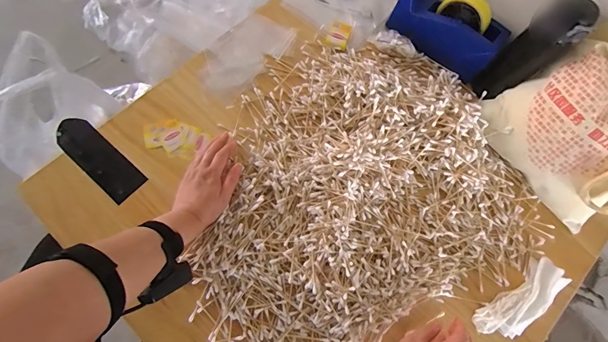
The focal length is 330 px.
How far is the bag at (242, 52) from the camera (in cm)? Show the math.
Opposite edges: (207, 90), (281, 25)
Physical size ≈ 19.0 cm
Size in pixels = √((281 - 207)² + (90 - 25)²) = 98 px
Depth = focal length × physical size / size in pixels = 330 × 19.0 / 98 = 64.0 cm
